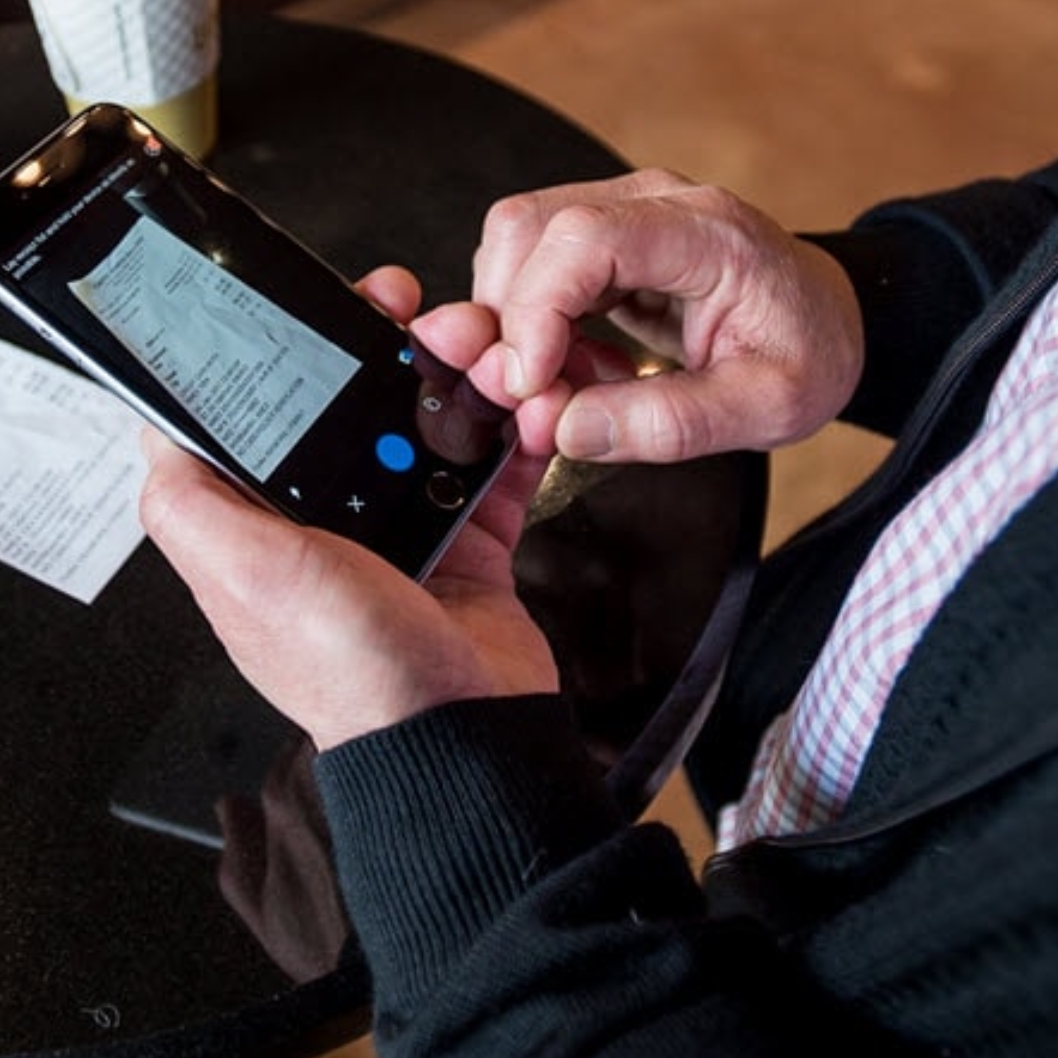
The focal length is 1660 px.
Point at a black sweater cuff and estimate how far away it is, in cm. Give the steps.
Pixel: (453, 827)
Opposite edges: (353, 927), (566, 709)
Span in the image = √((566 − 353)² + (927 − 709)²) = 305 px
Physical span ≈ 7.9 cm
Distance = focal length × physical span / span in the image = 1660 × 7.9 / 305 = 43.0 cm
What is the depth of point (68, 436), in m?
0.588
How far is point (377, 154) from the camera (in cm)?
69.7
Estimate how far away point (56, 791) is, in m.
0.501
